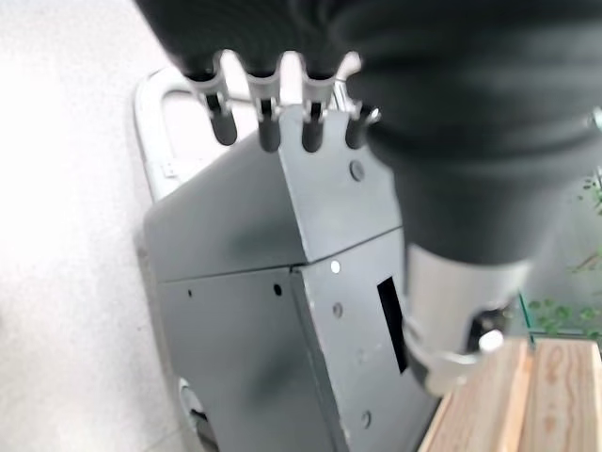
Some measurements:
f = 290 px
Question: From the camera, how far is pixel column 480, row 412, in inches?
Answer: 11.0 in.

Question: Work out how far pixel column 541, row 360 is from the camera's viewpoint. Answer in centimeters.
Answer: It's about 32.3 cm away.

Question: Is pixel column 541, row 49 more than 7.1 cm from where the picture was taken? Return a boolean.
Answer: false

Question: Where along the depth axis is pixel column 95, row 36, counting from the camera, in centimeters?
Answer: Around 54.7 cm.

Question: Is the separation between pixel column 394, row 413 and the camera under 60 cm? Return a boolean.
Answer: true

